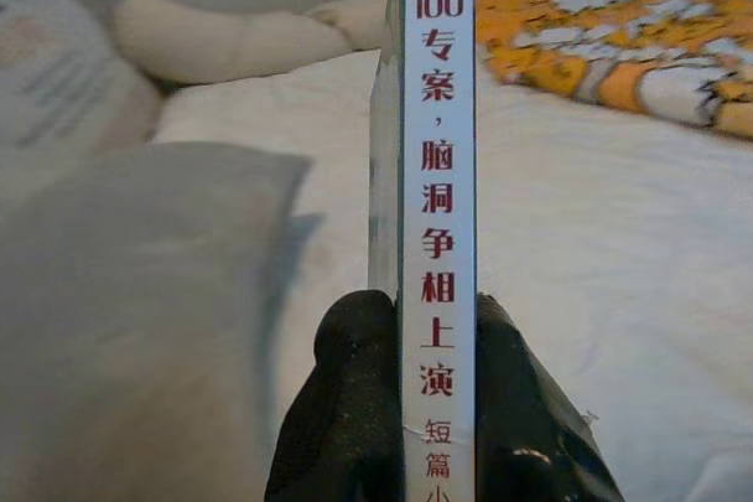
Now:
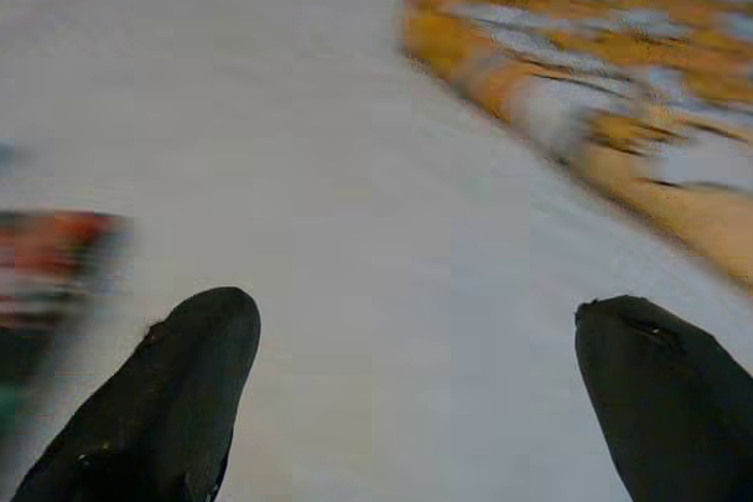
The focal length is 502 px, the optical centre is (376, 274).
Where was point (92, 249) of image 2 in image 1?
hidden
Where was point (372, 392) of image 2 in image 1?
[647, 306]
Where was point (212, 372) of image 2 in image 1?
on the gripper
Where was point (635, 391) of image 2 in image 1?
on the gripper
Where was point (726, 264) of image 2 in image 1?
out of view
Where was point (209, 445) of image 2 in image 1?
on the gripper
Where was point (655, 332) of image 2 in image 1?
on the gripper
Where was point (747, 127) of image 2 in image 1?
out of view
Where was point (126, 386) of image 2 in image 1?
on the gripper
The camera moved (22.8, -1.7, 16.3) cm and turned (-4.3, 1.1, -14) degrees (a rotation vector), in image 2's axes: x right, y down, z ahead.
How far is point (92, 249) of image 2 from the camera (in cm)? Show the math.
In image 1: hidden, so can't triangulate
Estimated depth ≈ 34.0 cm
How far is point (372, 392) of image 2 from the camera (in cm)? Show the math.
In image 1: (647, 306)
Lens distortion: small
Corrected for the turn = (647, 306) rotated by (4.3, -1.1, 14) degrees = (622, 331)
Parallax in x = 622 - 372 = 250 px
Pixels from centre = 622 - 376 = 246 px
Depth = (focal length * move right - pixels from centre * move ahead) / parallax = (502 * 22.8 - 246 * 16.3) / 250 = (11445.6 - 4009.8) / 250 = 7435.8 / 250 = 29.7 cm
